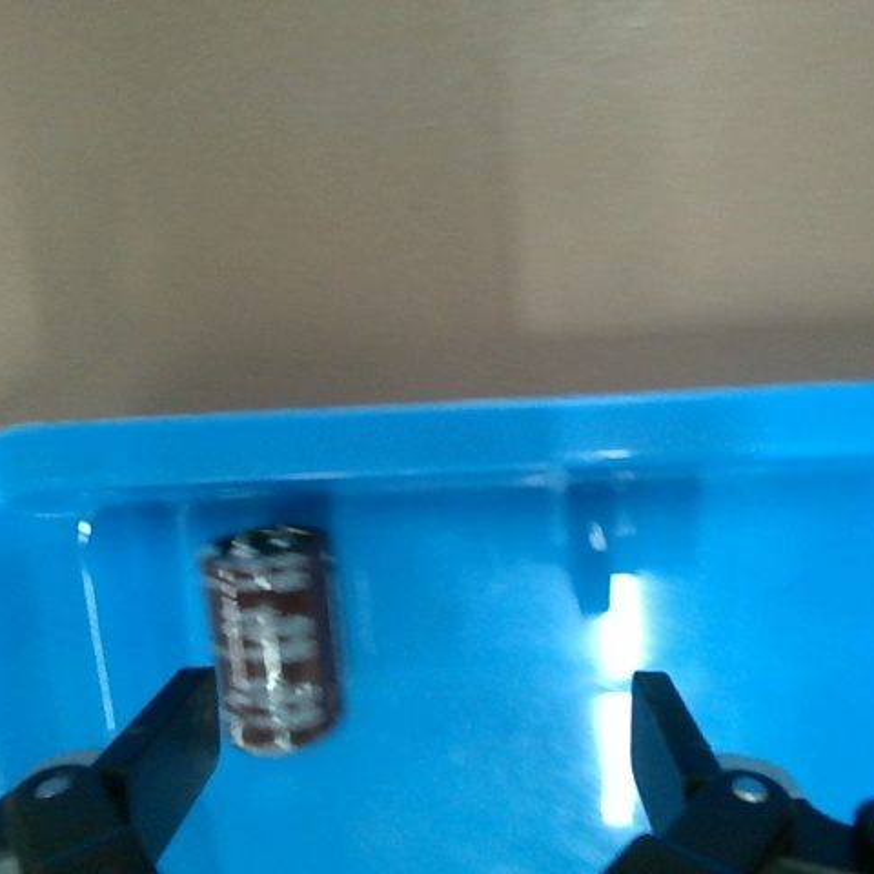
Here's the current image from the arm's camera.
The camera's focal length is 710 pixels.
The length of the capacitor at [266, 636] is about 2.1 inches.
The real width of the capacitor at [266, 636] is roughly 1.1 inches.
